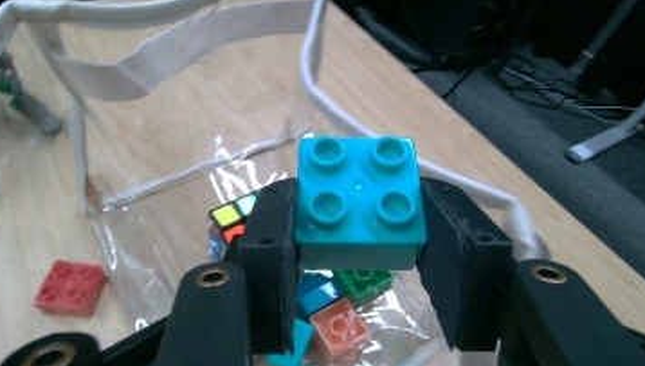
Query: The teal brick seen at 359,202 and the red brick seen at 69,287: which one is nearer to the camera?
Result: The teal brick is in front.
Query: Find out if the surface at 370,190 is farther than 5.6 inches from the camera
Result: Nope.
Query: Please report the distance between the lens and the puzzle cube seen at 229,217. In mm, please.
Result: 272 millimeters from the camera.
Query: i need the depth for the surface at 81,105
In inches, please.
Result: Maybe 8.6 inches.
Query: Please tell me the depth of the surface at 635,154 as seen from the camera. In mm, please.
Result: That's 1561 millimeters.
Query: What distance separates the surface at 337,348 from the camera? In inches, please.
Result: Maybe 10.4 inches.
